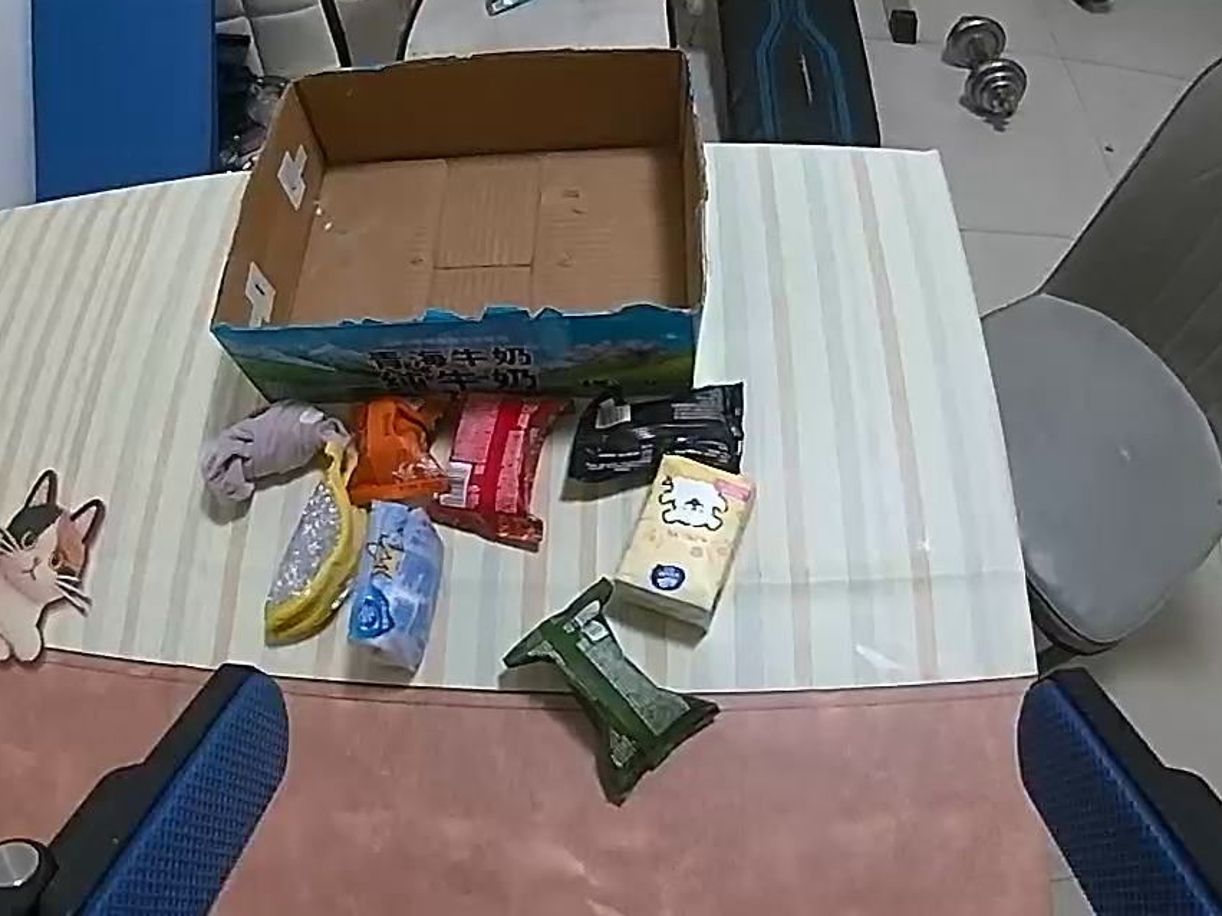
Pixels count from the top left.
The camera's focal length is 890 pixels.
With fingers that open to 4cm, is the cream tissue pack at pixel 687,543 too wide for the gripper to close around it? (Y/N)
Y.
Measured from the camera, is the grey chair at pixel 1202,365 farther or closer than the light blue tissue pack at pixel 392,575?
Farther.
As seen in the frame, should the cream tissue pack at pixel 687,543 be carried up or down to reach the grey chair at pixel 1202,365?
Up.
